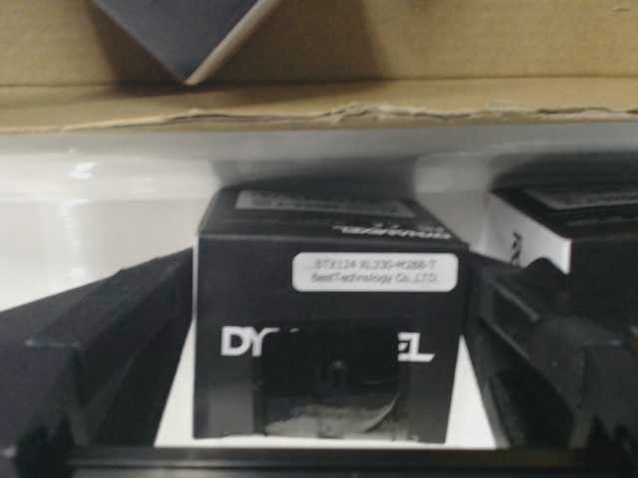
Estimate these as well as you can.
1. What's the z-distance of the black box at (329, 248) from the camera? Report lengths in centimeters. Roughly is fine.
About 13 centimetres.
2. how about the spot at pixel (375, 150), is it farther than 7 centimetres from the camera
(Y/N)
Y.
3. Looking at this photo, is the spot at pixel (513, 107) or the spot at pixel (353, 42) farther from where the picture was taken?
The spot at pixel (353, 42).
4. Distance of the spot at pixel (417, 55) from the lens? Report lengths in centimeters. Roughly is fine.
About 18 centimetres.
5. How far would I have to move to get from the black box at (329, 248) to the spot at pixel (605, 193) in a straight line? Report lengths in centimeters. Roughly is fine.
About 8 centimetres.
